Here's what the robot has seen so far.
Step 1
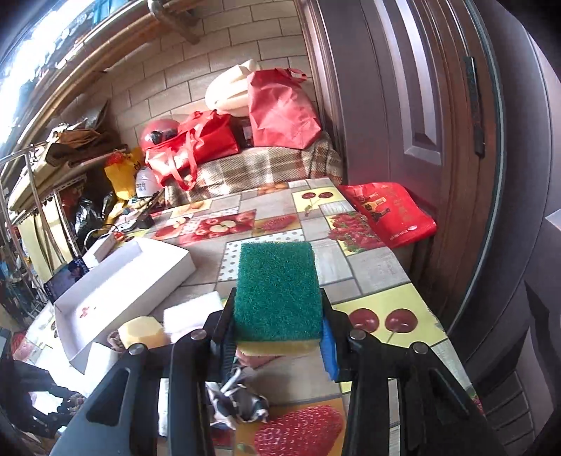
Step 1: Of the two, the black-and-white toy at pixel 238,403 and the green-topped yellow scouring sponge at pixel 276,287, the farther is the black-and-white toy.
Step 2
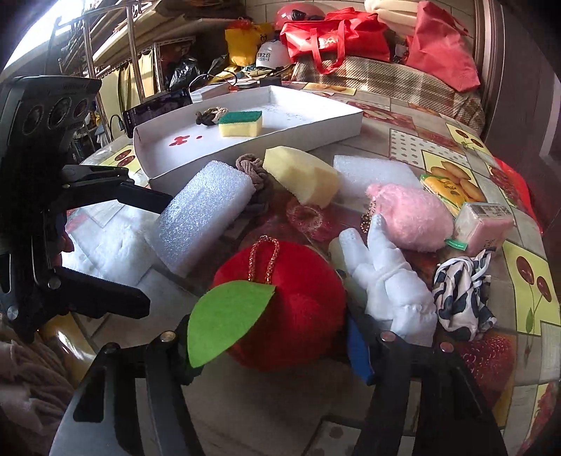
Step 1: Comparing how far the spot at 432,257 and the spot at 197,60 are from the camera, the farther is the spot at 197,60.
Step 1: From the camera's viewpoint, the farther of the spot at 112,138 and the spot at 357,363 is the spot at 112,138.
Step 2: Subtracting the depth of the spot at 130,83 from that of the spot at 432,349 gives -0.82 m.
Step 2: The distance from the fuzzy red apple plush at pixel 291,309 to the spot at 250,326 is 0.02 m.
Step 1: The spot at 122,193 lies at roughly 0.93 m from the camera.
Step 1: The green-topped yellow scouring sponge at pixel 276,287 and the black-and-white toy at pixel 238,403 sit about 0.13 m from each other.
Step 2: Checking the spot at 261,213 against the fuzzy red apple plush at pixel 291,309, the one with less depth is the fuzzy red apple plush at pixel 291,309.
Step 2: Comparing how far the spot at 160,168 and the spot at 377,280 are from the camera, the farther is the spot at 160,168.
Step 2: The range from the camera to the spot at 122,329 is 0.11 m.
